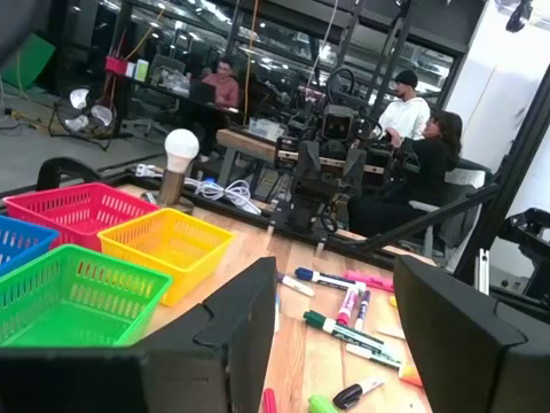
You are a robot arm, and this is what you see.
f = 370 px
How far apart are the spot at pixel [16, 186] and the spot at pixel [67, 79] in real space, point to point? Use a full sentence.
Answer:
Taking depth into account, the spot at pixel [16, 186] and the spot at pixel [67, 79] are 6.5 ft apart.
Does the spot at pixel [64, 84] appear closer to the camera than the spot at pixel [489, 306] in this picture?
Answer:
no
Is the camera more than 2 ft away from the spot at pixel [9, 279]?
Answer:
no
If I'm looking through this camera, how far away is the spot at pixel [16, 186]? Use a full sentence.
Answer:
From the lens, the spot at pixel [16, 186] is about 8.9 ft away.
The spot at pixel [63, 82] is less than 30 ft from camera, true?
Answer:
yes
From the spot at pixel [521, 87], how far is the spot at pixel [489, 306]? Use a full sentence.
Answer:
Measured in 3D, the distance from the spot at pixel [521, 87] to the spot at pixel [489, 306] is 14.1 ft.
